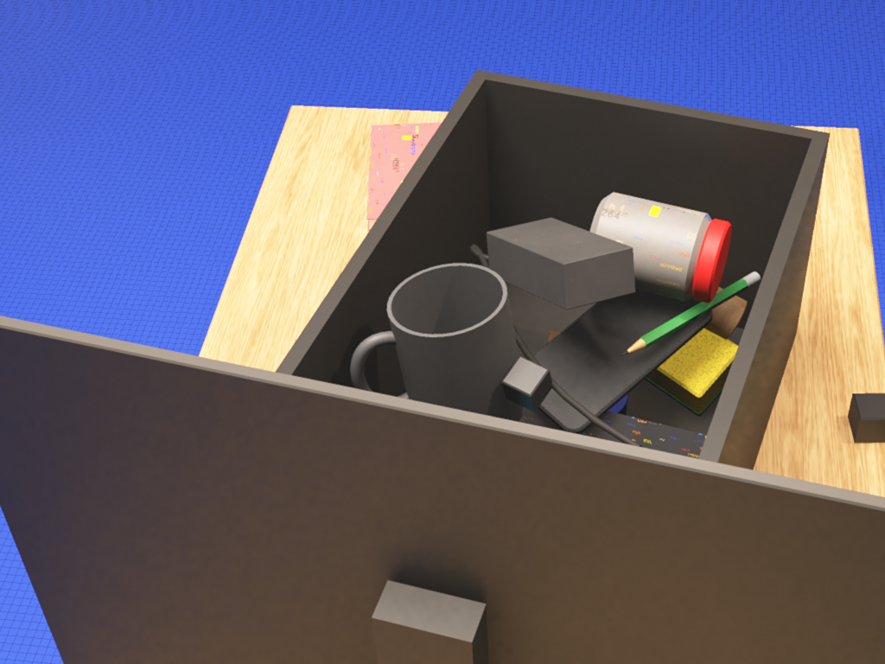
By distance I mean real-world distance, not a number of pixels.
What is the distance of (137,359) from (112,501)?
0.427ft

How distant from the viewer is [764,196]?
1191 millimetres

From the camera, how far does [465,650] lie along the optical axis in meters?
0.745

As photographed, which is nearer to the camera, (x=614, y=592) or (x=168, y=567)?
(x=614, y=592)

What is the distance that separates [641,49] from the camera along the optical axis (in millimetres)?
3216

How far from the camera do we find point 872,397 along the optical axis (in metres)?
1.189

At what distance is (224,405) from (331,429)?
0.188ft

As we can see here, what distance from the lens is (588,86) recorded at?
10.244ft

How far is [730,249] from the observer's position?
1.241 metres

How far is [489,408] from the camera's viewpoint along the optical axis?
1030 mm

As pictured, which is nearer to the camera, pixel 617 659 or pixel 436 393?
pixel 617 659

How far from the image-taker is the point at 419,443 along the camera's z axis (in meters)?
0.685

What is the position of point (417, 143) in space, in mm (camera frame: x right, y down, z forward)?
(-26, -198, 1504)

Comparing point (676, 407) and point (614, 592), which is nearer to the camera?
point (614, 592)

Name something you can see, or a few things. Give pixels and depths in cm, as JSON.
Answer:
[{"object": "phone", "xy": [602, 348], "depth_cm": 115.1}, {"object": "block", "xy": [562, 263], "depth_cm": 104.2}]

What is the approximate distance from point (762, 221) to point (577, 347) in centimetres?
19.9

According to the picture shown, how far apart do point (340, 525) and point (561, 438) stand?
154 millimetres

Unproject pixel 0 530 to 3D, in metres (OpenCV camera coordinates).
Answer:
(-0.705, 0.316, 2.292)
